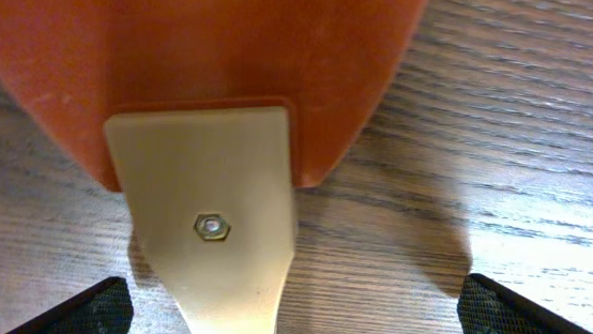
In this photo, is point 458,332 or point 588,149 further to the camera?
point 458,332

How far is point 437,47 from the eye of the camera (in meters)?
0.07

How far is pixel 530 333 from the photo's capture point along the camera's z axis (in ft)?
0.22

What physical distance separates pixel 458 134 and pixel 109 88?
74 mm

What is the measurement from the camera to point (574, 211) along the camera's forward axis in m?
0.09

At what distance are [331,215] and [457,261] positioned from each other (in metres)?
0.04

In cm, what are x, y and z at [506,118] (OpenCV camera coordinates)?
(4.7, -1.1, 7.8)

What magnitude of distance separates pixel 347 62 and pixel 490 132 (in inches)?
1.62

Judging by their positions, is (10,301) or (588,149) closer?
(588,149)

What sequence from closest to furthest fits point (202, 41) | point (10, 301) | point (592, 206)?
point (202, 41) < point (592, 206) < point (10, 301)

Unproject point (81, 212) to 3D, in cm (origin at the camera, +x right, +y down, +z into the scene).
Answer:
(-5.8, 1.2, 9.3)

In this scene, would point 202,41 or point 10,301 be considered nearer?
point 202,41

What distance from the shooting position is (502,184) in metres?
0.09

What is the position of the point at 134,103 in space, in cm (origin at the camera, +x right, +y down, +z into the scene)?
(-3.1, -1.2, 6.6)

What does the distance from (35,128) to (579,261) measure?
0.477 ft

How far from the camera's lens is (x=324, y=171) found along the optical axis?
0.07 m

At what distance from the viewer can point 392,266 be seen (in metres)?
0.10

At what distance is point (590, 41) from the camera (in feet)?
0.23

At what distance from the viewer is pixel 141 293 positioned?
10.4cm

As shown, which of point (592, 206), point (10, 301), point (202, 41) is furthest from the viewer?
point (10, 301)

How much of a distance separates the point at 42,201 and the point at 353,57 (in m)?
0.09

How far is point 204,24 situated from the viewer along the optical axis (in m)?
0.06

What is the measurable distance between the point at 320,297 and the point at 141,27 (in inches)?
3.24
